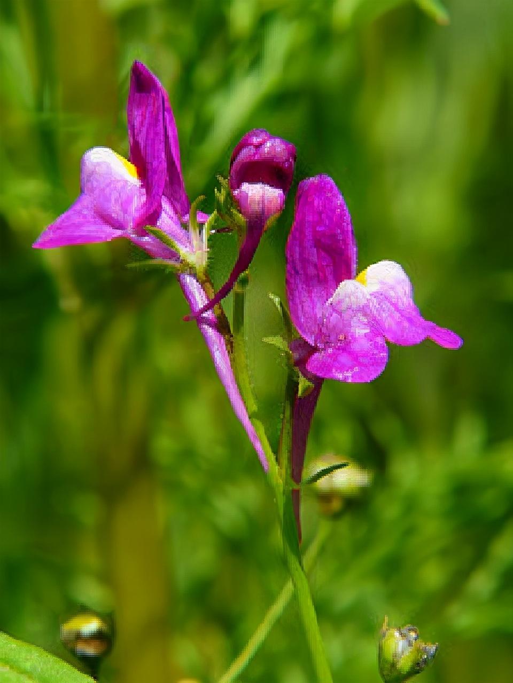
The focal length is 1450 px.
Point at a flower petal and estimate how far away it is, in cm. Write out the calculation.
Pixel: (317, 252)
Endpoints: (308, 341), (327, 175)
Size in pixels = √((327 − 308)² + (341 − 175)²) = 167 px
Actual size ≈ 1.2 cm
Distance = focal length × actual size ÷ size in pixels = 1450 × 1.2 ÷ 167 = 10.4 cm
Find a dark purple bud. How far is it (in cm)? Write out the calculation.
Pixel: (256, 193)
Endpoints: (210, 309), (271, 136)
Size in pixels = √((271 − 210)² + (309 − 136)²) = 183 px
Actual size ≈ 1.3 cm
Distance = focal length × actual size ÷ size in pixels = 1450 × 1.3 ÷ 183 = 10.3 cm
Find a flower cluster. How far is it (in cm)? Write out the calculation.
Pixel: (259, 195)
Endpoints: (98, 147), (454, 348)
Size in pixels = √((454 − 98)² + (348 − 147)²) = 409 px
Actual size ≈ 3.1 cm
Distance = focal length × actual size ÷ size in pixels = 1450 × 3.1 ÷ 409 = 11.0 cm
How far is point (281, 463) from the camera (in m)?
0.106
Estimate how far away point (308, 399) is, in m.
0.110
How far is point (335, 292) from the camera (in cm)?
10.7
